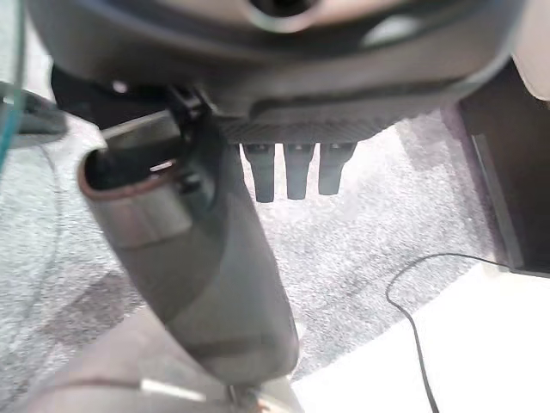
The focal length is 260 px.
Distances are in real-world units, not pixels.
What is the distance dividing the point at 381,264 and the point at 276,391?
0.575m

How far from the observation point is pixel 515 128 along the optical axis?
1.847ft

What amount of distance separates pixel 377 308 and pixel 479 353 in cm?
31.6

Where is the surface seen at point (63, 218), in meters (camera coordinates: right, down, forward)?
(-0.410, 0.007, 0.509)

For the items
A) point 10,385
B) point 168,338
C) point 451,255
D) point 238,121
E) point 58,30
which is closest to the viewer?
point 58,30

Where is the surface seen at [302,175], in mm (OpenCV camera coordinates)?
(14, -18, 121)

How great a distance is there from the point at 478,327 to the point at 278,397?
0.789m

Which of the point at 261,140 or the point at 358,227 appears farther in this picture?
the point at 358,227

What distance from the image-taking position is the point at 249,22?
4.2 centimetres

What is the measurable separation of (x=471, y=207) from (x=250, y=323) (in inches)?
31.12

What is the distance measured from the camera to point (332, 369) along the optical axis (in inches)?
23.19

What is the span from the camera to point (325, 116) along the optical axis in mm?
63

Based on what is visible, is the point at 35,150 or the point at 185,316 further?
the point at 35,150

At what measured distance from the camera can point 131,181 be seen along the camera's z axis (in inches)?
2.31

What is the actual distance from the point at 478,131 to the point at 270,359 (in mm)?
795

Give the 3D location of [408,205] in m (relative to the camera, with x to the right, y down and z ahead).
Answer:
(0.337, -0.023, 0.635)

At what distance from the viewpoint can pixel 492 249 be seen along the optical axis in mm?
672

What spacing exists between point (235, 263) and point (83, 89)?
0.161 feet

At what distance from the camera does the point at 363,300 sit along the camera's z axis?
607 millimetres

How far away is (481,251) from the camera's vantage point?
66.7 cm

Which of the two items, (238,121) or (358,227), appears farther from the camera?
(358,227)

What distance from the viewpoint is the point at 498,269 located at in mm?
672

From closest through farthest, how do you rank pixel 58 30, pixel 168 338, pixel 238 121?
pixel 58 30 < pixel 238 121 < pixel 168 338
